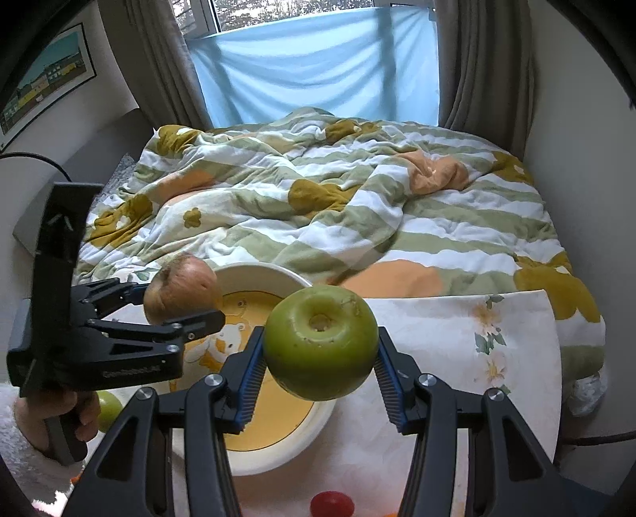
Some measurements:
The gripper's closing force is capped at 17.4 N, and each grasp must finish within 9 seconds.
**Can you tell me whether pixel (469, 240) or pixel (189, 264) is closer to the camera?**
Pixel (189, 264)

**Can you tell how far the flowered cloth located at (457, 330) is from the camera? Give it in millimeters.**
204 mm

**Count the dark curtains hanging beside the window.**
Two curtains.

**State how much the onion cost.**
Can't tell from the photo.

**Tell me the distance between the camera and the green apple located at (321, 342). Give it in millimeters.**
89 mm

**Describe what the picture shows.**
A black gripper holds a green apple above a cloth-covered surface with a bowl, while another black gripper holds an onion, and a bed with a striped floral duvet stands behind them near a window.

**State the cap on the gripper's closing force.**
The closing force is capped at 17.4 N.

